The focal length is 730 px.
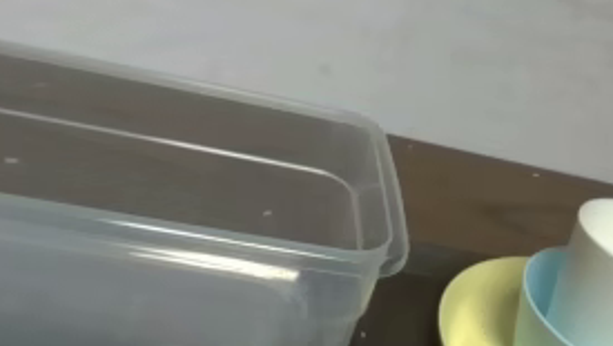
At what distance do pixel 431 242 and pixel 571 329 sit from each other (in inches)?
5.78

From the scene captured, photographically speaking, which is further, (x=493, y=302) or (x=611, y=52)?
(x=611, y=52)

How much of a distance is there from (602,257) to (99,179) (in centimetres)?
25.0

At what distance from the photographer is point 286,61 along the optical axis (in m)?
0.597

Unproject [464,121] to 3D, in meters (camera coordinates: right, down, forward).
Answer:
(0.135, -0.043, 0.614)

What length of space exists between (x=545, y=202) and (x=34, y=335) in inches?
16.73

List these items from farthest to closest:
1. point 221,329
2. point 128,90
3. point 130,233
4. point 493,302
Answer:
point 493,302 → point 128,90 → point 221,329 → point 130,233

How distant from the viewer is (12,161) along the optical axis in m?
0.376

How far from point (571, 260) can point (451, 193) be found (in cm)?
21.1

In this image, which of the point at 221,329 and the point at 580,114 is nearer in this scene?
the point at 221,329

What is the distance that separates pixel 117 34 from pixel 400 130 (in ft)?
0.791

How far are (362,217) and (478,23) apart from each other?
0.307 metres

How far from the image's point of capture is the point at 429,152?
0.608 meters

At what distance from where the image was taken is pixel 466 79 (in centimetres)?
59.8

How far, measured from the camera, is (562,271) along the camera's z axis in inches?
13.84

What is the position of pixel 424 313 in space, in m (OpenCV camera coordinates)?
(0.068, 0.080, 0.404)

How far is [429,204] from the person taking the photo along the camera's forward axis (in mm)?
527

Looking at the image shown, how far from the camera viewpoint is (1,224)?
242mm

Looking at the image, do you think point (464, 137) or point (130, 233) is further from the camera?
point (464, 137)

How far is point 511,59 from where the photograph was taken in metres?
0.589

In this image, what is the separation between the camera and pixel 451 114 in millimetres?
612

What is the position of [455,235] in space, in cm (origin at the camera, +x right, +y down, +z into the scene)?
(10.4, 4.3, 49.5)

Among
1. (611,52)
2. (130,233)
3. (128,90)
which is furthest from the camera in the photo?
(611,52)
